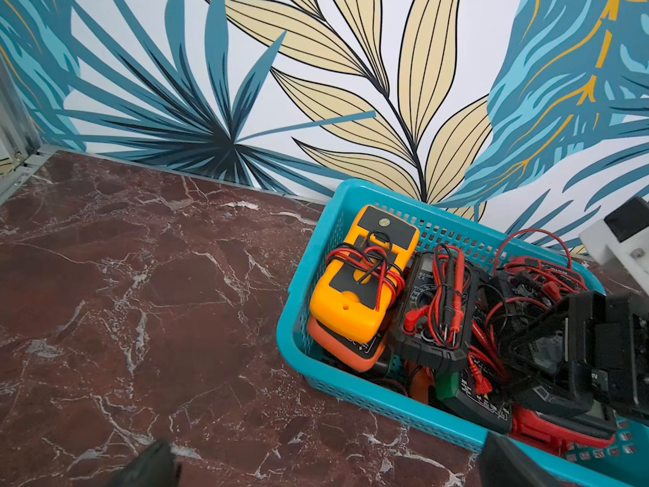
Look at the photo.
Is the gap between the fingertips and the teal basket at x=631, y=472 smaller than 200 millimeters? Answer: No
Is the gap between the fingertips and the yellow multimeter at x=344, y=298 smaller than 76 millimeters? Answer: No
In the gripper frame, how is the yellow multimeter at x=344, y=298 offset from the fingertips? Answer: Right by 13 millimeters, down by 55 millimeters and forward by 170 millimeters
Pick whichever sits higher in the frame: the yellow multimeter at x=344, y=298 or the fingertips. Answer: The yellow multimeter at x=344, y=298
